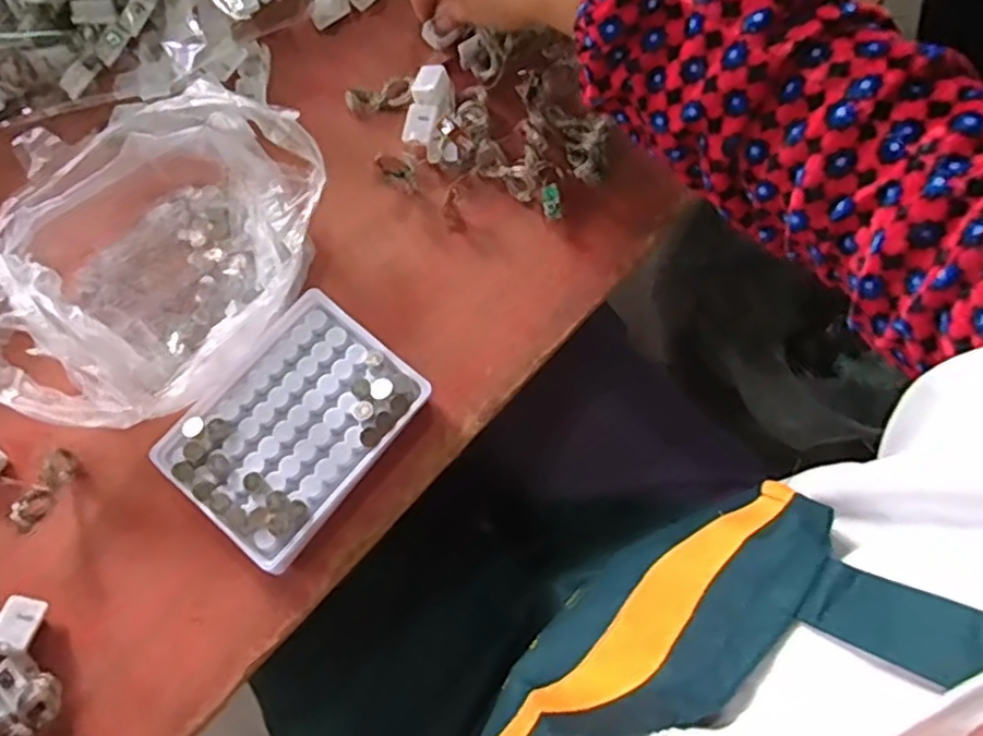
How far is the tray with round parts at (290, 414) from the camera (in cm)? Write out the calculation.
Endpoints: (376, 338), (206, 517)
Real span ≈ 13.8 cm
Span in pixels = sqrt((376 - 206)^2 + (517 - 338)^2) = 247 px
Focal length ≈ 730 px
Depth = focal length * real span / span in pixels = 730 * 13.8 / 247 = 40.8 cm
